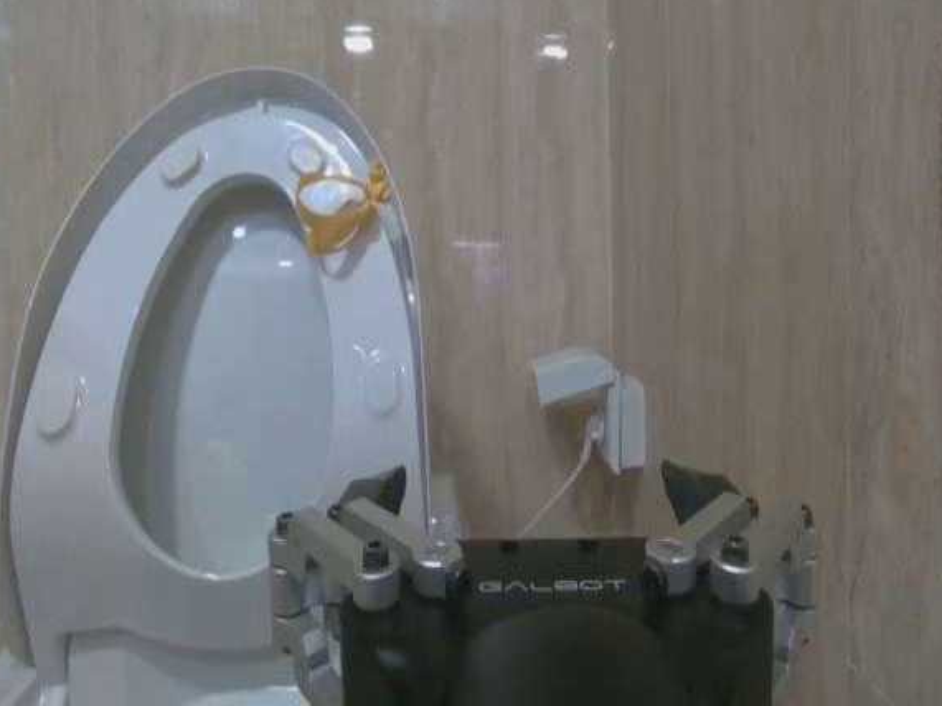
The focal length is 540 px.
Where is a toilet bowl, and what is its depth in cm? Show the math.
Location: (216, 371)
Opposite edges: (12, 387), (423, 387)
Size in pixels = 423 - 12 = 411 px
True size: about 39.6 cm
Depth = focal length * true size / size in pixels = 540 * 39.6 / 411 = 52.0 cm
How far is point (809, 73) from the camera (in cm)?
38.5
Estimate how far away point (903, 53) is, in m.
0.305
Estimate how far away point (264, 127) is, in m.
0.588
